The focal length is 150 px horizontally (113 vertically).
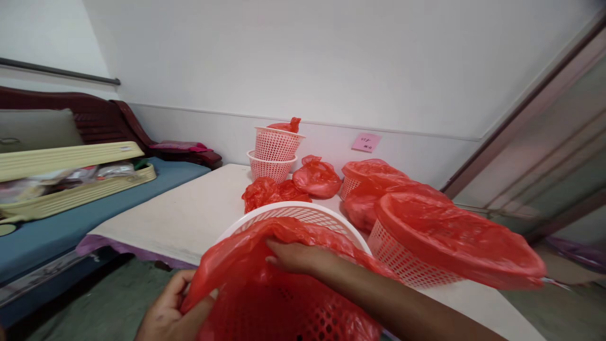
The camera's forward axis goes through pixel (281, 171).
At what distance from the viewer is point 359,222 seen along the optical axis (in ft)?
2.077

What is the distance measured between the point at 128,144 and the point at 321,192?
40.42 inches

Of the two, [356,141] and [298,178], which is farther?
[356,141]

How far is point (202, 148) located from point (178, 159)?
22.7 cm

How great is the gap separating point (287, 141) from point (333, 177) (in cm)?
36.8

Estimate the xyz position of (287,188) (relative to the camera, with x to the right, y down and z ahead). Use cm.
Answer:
(3.6, 12.8, 84.6)

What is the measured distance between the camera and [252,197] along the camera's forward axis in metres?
0.682

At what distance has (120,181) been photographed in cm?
73.9

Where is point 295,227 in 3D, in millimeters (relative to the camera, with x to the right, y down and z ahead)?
(28, 141, 281)

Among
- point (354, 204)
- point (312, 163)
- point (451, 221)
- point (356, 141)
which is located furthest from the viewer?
point (356, 141)

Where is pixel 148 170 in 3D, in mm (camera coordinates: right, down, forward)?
(-748, -6, 843)

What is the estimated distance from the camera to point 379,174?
1.904 feet

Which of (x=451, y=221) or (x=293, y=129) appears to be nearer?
(x=451, y=221)

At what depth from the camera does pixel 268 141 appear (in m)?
0.751

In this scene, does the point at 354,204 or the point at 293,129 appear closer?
the point at 354,204

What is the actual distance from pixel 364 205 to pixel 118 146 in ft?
3.885

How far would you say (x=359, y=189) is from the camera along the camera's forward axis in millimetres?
692

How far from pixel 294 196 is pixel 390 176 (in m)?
0.434

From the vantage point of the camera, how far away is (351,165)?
0.833 meters

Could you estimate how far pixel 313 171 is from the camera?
2.787 feet

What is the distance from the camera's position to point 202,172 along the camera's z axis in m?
1.068

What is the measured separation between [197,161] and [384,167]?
1256mm

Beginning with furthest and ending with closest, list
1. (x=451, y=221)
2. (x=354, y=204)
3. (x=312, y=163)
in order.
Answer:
(x=312, y=163), (x=354, y=204), (x=451, y=221)
